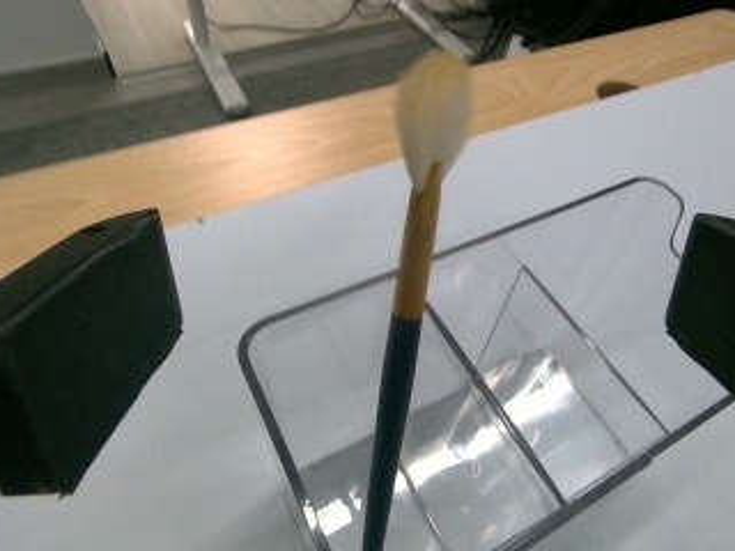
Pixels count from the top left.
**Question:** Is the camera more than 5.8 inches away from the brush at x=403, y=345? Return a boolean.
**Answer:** false

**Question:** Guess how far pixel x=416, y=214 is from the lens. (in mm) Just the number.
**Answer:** 106

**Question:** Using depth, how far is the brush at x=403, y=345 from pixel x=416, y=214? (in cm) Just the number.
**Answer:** 3.1

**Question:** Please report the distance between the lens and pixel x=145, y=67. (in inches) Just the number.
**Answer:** 61.6

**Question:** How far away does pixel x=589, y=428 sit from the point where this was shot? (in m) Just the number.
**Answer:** 0.195

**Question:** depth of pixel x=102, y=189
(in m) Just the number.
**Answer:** 0.304

